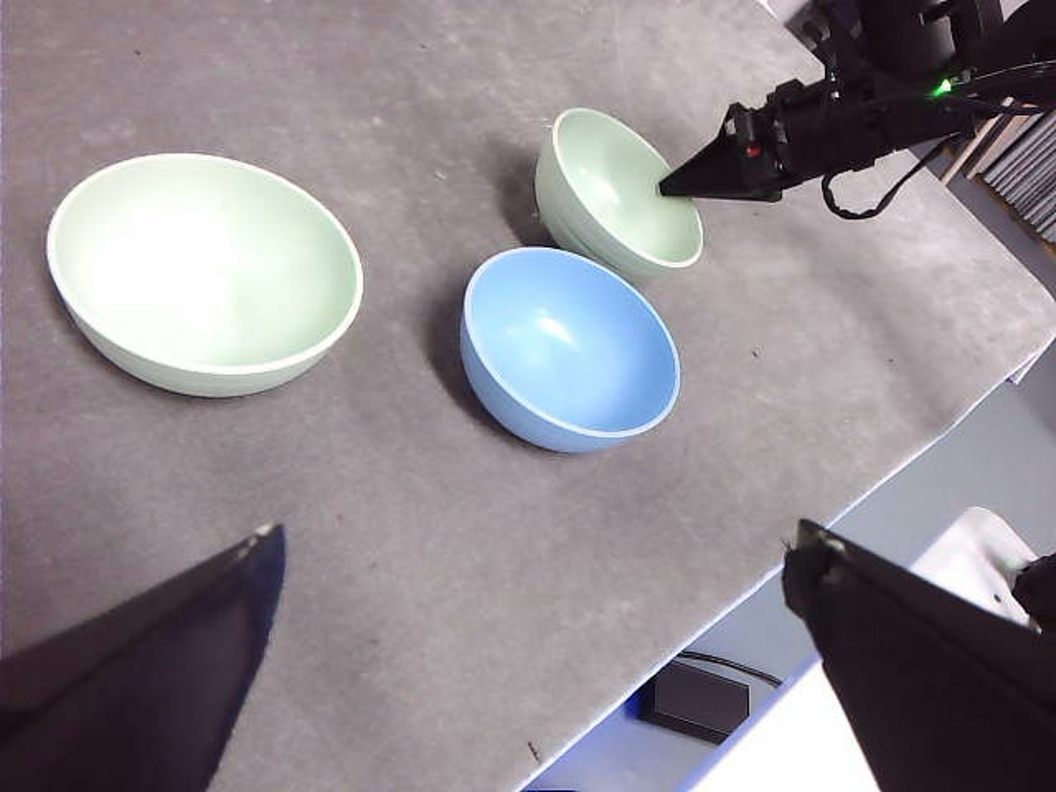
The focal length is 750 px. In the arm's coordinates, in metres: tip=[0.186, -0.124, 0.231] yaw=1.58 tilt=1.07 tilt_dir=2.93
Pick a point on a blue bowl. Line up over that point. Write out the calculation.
Blue bowl: pixel (570, 345)
Spot straight below the gripper: below the image
Offset right in the image ~ 0.107 m
Offset up in the image ~ 0.270 m
Image right, in the arm's axes = (cos(yaw), sin(yaw)) = (cos(1.58), sin(1.58)) = (-0.009, 1.000)
Image up, in the arm's axes = (-sin(yaw), cos(yaw)) = (-1.000, -0.009)
Move = offset right * image right + offset up * image up = 0.107 * (-0.009, 1.000) + 0.270 * (-1.000, -0.009) = (-0.271, 0.105) m
New position = tip + move = (0.186, -0.124) + (-0.271, 0.105) = (-0.085, -0.019) m
Length of the move = sqrt((-0.271)**2 + 0.105**2) = 0.291 m
Lined up to begin with (within 0.02 m)? 0.291 >= 0.02, so no
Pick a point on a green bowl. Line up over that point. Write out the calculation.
Green bowl: pixel (208, 273)
Spot straight below the gripper: below the image
Offset right in the image ~ -0.109 m
Offset up in the image ~ 0.246 m
Image right, in the arm's axes = (cos(yaw), sin(yaw)) = (cos(1.58), sin(1.58)) = (-0.009, 1.000)
Image up, in the arm's axes = (-sin(yaw), cos(yaw)) = (-1.000, -0.009)
Move = offset right * image right + offset up * image up = -0.109 * (-0.009, 1.000) + 0.246 * (-1.000, -0.009) = (-0.245, -0.111) m
New position = tip + move = (0.186, -0.124) + (-0.245, -0.111) = (-0.059, -0.235) m
Length of the move = sqrt((-0.245)**2 + (-0.111)**2) = 0.269 m
Lined up to begin with (within 0.02 m)? 0.269 >= 0.02, so no
